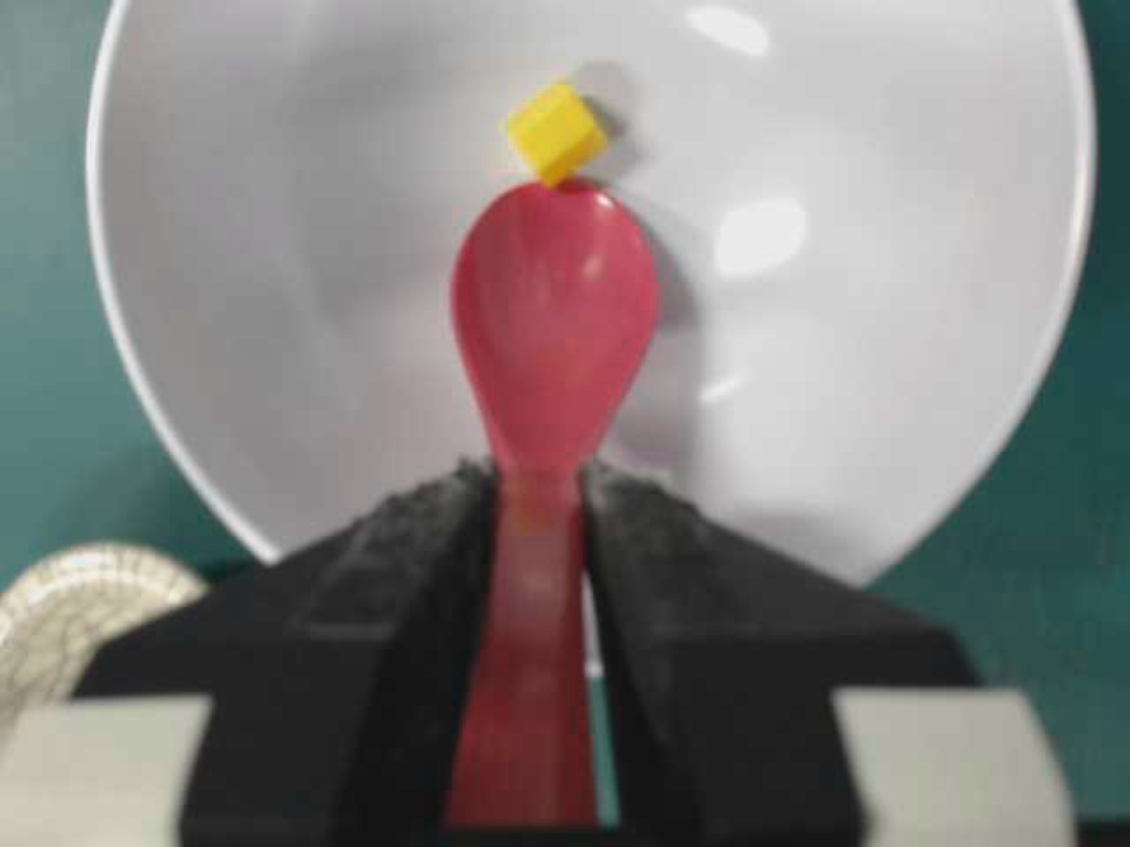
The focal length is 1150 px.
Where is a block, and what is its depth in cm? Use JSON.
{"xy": [557, 131], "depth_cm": 21.3}
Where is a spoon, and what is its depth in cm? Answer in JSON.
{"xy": [553, 337], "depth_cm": 19.6}
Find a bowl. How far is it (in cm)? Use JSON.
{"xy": [883, 267], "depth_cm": 20.5}
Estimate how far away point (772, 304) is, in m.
0.221
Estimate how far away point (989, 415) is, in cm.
17.2
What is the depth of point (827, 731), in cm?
7.6
